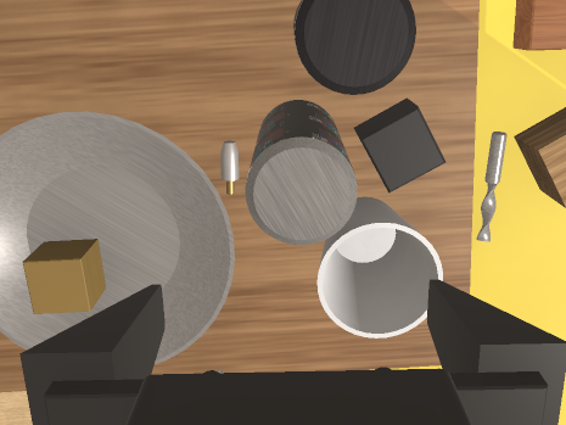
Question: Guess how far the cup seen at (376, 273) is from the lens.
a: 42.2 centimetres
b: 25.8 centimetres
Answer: a

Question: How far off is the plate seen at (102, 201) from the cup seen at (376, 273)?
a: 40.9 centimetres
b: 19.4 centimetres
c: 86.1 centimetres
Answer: b

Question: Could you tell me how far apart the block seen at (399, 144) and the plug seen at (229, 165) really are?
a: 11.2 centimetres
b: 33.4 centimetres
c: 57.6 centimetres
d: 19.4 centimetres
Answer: a

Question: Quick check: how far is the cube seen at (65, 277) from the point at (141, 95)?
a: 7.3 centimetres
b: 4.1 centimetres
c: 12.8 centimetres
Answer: c

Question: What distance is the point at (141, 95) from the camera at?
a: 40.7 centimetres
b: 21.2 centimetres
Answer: a

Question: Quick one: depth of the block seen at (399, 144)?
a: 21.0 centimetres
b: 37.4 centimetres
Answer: b

